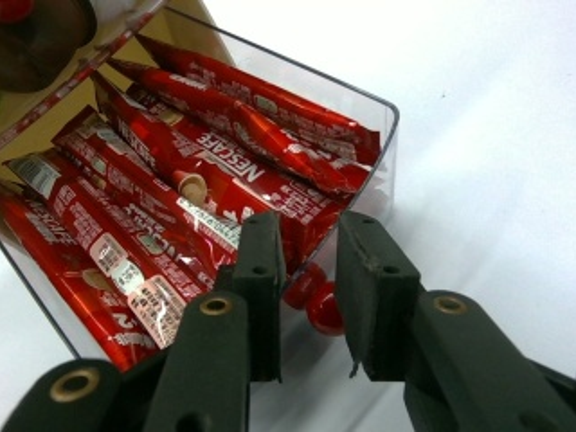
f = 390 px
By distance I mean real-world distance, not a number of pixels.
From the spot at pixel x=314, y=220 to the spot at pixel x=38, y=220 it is 0.11 m.
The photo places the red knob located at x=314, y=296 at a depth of 0.11 m.
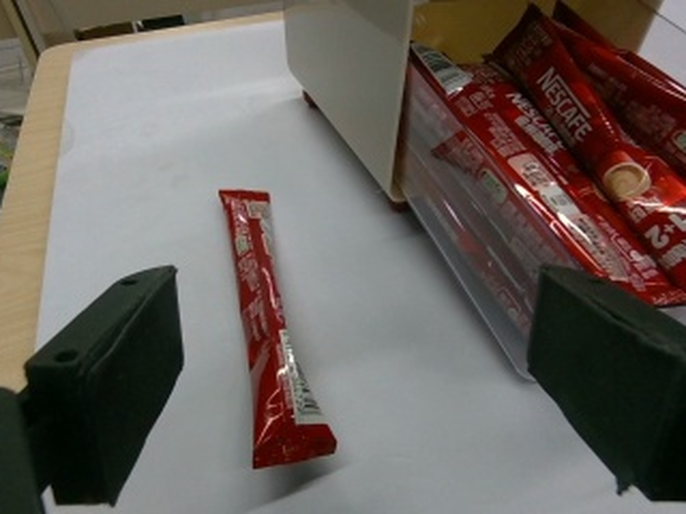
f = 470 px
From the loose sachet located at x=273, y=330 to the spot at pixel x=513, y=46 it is 0.17 m.
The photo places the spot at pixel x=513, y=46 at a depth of 0.22 m.
